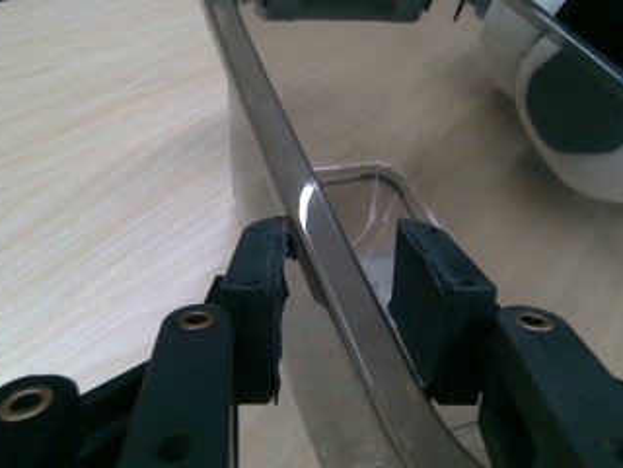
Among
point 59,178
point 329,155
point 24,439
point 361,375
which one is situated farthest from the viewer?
point 329,155

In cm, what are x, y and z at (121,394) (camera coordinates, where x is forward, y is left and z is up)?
(6.6, 3.0, -2.5)

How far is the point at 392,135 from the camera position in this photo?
0.326 meters

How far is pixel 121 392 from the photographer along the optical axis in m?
0.066

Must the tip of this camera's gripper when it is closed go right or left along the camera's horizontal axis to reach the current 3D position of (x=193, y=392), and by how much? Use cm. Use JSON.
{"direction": "left", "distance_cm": 2.4}

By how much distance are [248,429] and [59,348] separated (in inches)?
3.86

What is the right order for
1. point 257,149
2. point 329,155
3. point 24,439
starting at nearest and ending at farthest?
point 24,439, point 257,149, point 329,155

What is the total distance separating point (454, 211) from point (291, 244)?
22.7 centimetres

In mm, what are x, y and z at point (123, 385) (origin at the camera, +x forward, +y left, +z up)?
(67, 30, -24)

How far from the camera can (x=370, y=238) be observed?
274 mm

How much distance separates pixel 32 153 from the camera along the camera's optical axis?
0.269 m

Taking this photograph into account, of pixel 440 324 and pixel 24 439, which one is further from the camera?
pixel 440 324

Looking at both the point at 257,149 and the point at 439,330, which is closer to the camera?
the point at 439,330

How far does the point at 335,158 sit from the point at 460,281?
24.7 cm

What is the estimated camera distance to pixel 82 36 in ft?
1.172

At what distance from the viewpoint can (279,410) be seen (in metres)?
0.198

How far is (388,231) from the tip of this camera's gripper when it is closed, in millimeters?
172

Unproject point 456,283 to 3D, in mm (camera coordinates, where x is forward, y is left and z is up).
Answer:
(76, -26, -9)

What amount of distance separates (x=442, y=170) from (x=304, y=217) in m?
0.247

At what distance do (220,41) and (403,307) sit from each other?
0.353 ft

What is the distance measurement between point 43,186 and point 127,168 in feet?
0.162

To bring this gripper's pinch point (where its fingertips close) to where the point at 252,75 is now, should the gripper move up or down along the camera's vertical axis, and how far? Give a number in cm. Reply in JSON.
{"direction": "up", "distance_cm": 5.5}

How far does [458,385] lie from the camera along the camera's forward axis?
80 mm

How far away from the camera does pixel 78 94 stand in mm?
310

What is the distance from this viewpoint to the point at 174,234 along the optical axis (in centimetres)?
24.8

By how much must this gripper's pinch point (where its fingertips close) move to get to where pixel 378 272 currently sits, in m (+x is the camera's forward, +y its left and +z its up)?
(0.144, -0.033, -0.015)
